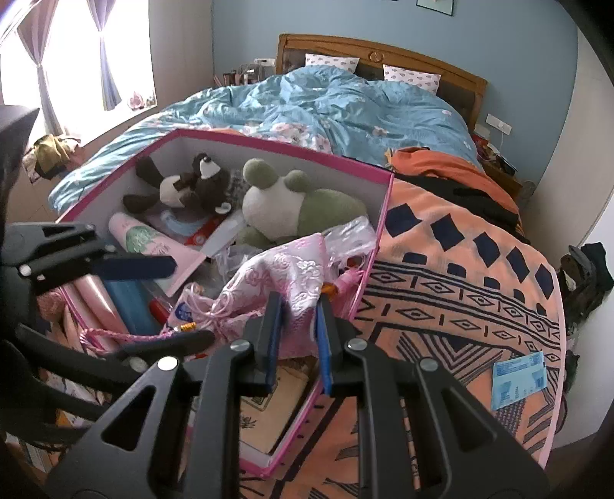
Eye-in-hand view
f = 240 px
Give a pixel on the pink brocade pouch, and its distance along the optical axis in m.
=> (284,276), 0.127 m
